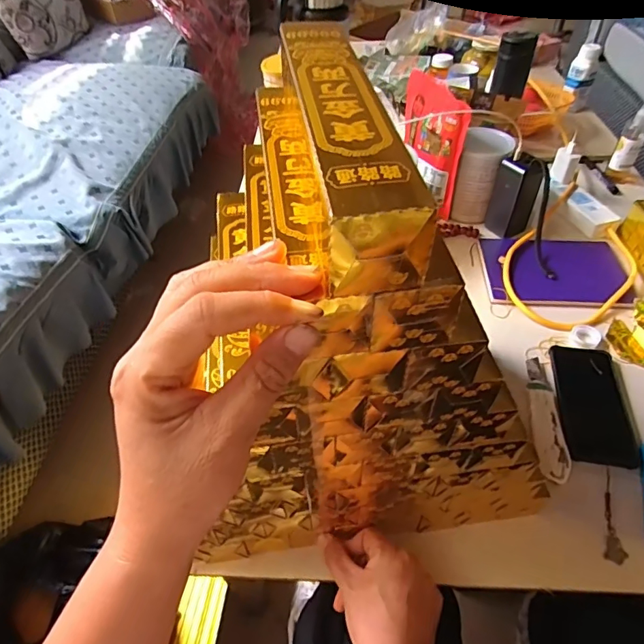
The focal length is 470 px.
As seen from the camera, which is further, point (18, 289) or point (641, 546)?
point (18, 289)

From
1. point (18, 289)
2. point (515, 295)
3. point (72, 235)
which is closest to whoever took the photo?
point (515, 295)

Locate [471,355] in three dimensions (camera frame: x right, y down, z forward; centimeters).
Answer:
(8.2, 1.8, 25.7)

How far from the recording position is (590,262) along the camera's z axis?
771mm

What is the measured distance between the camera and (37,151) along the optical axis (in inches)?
47.77

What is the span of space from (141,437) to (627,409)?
0.580 metres

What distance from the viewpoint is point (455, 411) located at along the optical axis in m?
0.307

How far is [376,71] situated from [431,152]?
0.652 meters

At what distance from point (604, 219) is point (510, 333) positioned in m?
0.323

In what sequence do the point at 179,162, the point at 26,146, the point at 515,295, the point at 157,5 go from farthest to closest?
1. the point at 157,5
2. the point at 179,162
3. the point at 26,146
4. the point at 515,295

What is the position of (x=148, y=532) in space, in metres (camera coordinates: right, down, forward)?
(-0.075, 0.091, 0.203)

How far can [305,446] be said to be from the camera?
0.313 metres

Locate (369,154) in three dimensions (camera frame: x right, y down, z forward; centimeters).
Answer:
(2.1, -7.5, 20.9)

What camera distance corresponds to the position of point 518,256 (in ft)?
2.476

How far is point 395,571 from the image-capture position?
0.393 meters

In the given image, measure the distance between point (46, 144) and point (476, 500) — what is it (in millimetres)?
1329

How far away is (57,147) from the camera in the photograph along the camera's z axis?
122.1 cm

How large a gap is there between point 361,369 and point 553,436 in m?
0.386

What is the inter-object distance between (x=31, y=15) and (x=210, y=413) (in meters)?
2.181

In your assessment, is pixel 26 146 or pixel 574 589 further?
pixel 26 146

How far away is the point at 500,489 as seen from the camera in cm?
42.6

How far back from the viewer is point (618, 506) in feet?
1.609
